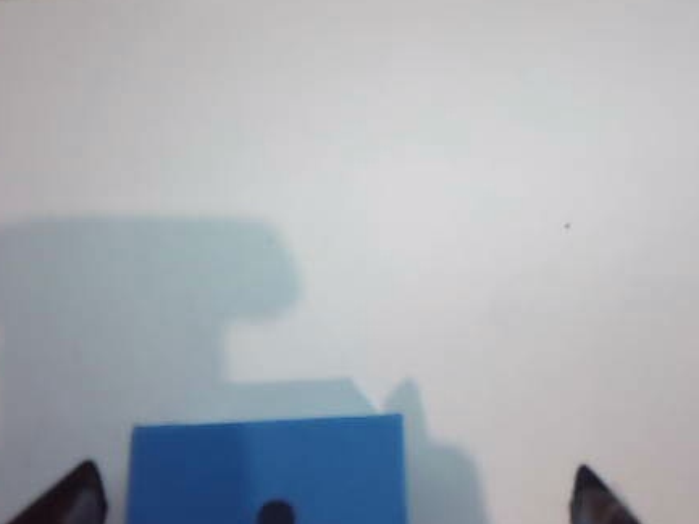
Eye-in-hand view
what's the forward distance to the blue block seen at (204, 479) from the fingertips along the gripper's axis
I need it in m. 0.024 meters
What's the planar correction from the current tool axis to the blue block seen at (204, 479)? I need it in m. left 0.027 meters, then down 0.027 meters
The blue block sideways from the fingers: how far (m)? left 0.027 meters
